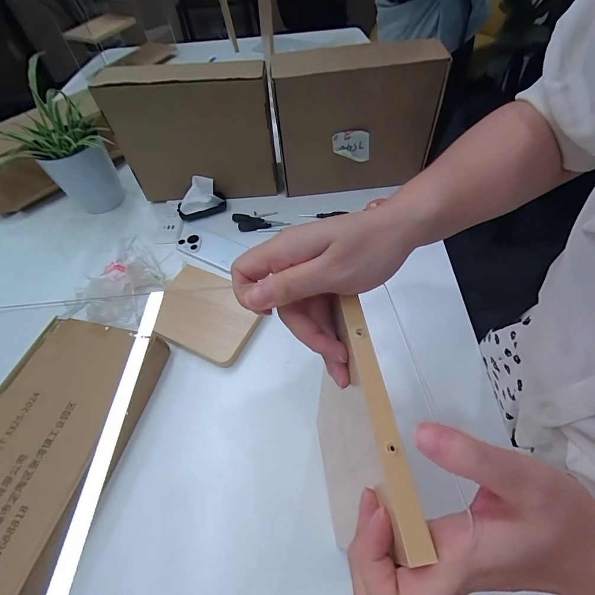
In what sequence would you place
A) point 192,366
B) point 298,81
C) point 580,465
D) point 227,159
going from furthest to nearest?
point 227,159
point 298,81
point 192,366
point 580,465

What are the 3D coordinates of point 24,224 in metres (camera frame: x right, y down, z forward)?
(-0.717, -0.192, 0.876)

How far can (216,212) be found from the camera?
0.772 metres

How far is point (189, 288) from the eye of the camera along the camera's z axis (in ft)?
2.049

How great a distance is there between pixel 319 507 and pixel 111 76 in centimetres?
84.7

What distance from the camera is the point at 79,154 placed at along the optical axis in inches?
28.20

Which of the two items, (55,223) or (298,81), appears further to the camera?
(55,223)

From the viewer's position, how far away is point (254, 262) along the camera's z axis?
8.14 inches

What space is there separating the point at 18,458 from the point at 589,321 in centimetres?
65.6

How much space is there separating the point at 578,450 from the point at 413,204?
0.235 meters

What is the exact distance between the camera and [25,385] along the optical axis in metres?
0.507

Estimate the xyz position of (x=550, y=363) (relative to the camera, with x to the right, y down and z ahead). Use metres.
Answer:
(0.209, 0.055, 0.276)

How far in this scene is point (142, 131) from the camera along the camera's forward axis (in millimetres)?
814

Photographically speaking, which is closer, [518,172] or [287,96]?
[518,172]

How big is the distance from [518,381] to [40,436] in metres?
0.611

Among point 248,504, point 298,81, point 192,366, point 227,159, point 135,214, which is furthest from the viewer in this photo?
point 227,159

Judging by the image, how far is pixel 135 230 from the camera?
2.535ft

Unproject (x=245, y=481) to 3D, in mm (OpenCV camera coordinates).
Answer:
(-70, 245, 445)

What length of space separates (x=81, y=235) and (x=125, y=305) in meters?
0.300

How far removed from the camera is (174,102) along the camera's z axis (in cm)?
69.3

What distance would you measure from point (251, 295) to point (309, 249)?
0.043 metres

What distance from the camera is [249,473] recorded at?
0.451m

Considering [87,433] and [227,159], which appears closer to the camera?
[87,433]
